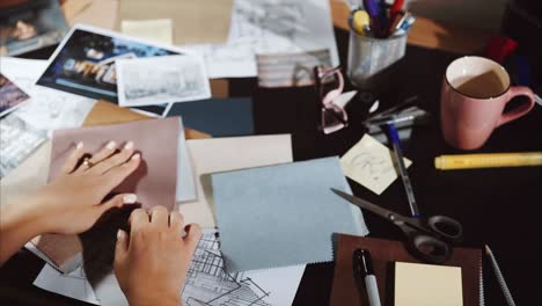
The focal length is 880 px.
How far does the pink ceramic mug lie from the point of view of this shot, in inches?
44.4
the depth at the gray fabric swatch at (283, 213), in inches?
44.7
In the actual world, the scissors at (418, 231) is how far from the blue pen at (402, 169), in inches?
4.0
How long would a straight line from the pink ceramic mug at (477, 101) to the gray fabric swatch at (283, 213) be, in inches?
11.3
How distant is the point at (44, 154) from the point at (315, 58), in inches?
16.6
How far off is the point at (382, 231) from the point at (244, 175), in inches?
7.7
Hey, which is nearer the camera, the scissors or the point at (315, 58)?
scissors
